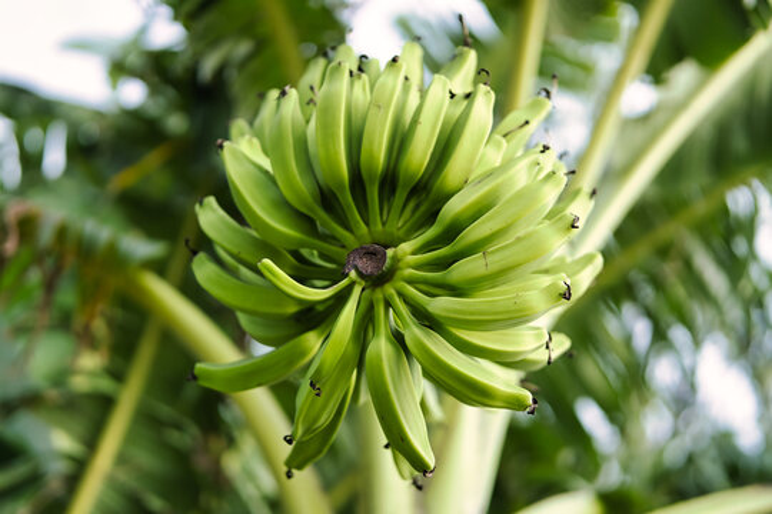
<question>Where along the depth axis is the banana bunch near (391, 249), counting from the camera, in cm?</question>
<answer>Around 94.2 cm.</answer>
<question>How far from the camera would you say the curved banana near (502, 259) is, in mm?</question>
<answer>Around 906 mm.</answer>
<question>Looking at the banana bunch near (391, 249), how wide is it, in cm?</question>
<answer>Around 36.5 cm.</answer>
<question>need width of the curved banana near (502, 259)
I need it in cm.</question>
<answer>Around 2.9 cm.</answer>
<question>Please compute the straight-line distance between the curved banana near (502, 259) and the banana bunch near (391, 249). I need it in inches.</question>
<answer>Around 3.9 in.</answer>
